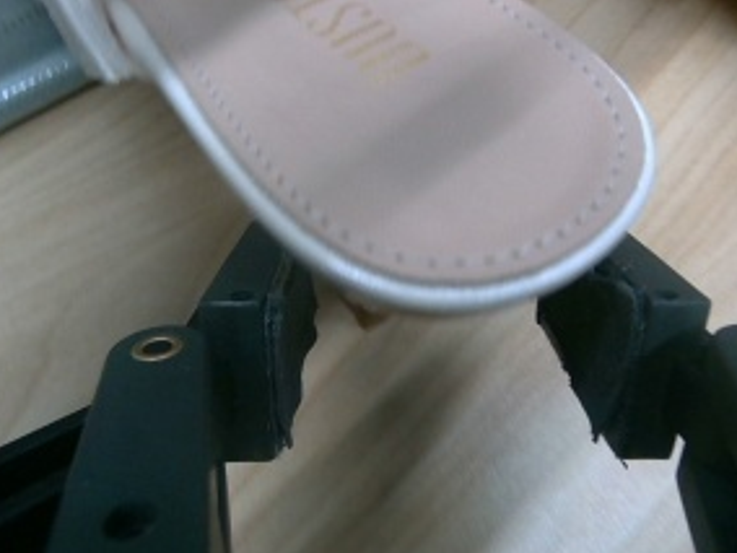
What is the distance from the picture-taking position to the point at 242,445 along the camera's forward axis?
82 mm

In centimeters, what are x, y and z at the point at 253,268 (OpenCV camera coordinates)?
(-1.7, -0.1, 8.6)

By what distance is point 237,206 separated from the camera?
0.14 m

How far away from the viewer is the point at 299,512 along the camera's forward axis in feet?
0.36

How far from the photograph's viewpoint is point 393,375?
0.402 feet

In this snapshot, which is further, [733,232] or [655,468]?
[733,232]

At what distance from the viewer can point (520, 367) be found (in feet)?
0.41

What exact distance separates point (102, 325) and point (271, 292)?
0.201 ft

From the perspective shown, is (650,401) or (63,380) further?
(63,380)

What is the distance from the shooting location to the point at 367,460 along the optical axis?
116 mm

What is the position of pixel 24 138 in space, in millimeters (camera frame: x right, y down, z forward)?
(-82, -33, 137)

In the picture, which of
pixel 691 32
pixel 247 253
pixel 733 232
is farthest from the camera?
pixel 691 32

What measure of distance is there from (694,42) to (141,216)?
167 millimetres

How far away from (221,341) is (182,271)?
2.19 inches

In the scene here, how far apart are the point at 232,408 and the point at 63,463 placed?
21mm

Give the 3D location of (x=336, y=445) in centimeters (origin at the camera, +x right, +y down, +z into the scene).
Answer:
(-0.7, 3.5, 11.7)

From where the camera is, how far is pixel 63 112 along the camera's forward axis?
14.1cm

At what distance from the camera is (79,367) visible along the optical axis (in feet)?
0.39

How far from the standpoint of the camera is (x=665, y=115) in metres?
0.16

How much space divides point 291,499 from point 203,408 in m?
0.06

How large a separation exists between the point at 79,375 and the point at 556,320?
0.10 metres

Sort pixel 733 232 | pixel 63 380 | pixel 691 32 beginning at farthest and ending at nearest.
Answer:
pixel 691 32 > pixel 733 232 > pixel 63 380
